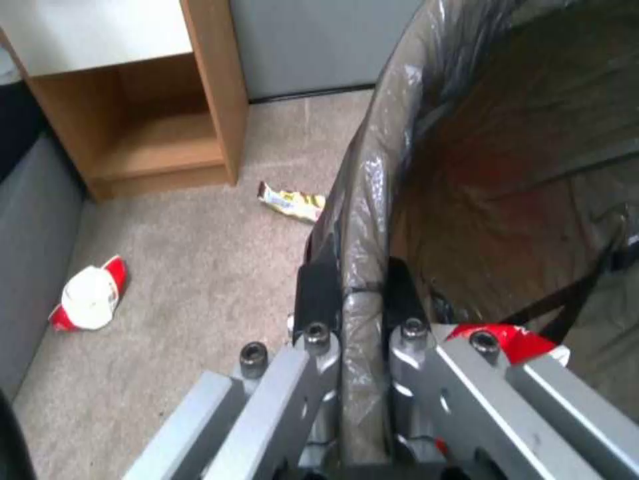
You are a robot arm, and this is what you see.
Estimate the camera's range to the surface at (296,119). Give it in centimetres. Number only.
107.5
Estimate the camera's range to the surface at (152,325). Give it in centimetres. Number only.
72.7
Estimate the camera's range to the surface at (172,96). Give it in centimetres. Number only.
111.8
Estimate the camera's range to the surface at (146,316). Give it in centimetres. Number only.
74.0
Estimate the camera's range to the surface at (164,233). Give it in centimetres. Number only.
87.2
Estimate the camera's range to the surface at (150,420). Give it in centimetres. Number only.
59.6
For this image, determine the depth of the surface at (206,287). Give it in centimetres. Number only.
76.8
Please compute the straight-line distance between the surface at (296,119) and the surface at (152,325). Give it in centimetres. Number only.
63.6
